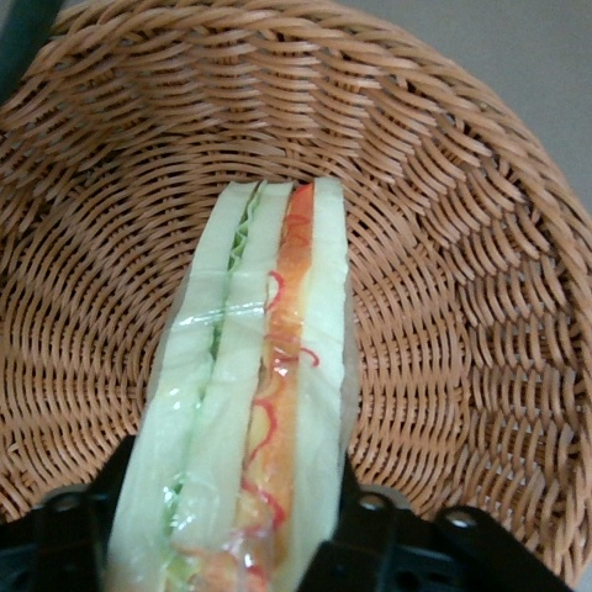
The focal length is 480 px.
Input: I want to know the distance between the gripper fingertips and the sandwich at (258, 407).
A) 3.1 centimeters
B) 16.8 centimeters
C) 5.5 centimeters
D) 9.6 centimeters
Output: C
